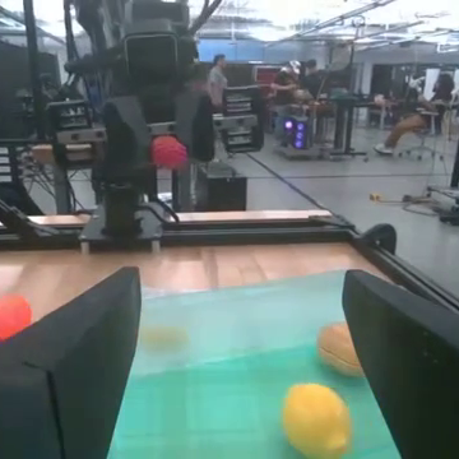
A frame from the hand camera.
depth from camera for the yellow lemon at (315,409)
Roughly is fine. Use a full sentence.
The yellow lemon at (315,409) appears at a camera distance of 11 inches.

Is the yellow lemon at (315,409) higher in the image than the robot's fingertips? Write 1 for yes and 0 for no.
0.

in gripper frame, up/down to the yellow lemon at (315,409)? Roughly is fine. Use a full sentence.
Looking through the wrist camera, the vertical separation between the gripper's forward line and the yellow lemon at (315,409) is 6 inches down.

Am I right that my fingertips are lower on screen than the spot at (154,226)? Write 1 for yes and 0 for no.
1.

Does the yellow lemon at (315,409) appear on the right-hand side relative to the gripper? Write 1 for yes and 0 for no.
1

